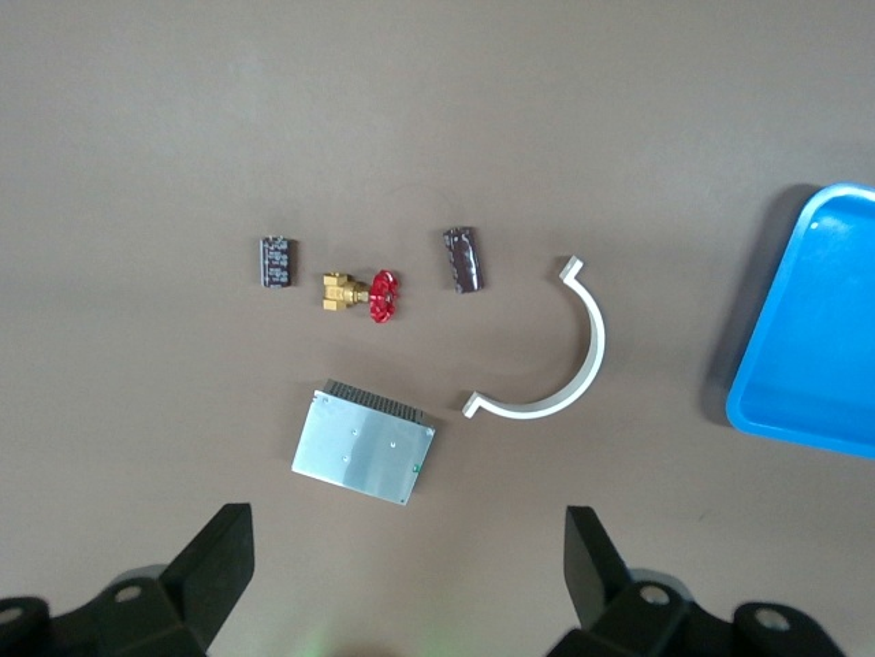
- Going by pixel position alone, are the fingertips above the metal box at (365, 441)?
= no
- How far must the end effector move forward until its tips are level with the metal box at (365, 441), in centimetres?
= 38.4
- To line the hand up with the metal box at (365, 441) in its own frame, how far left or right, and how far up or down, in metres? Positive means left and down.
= (0.070, 0.083)
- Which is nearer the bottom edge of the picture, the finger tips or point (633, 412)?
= the finger tips
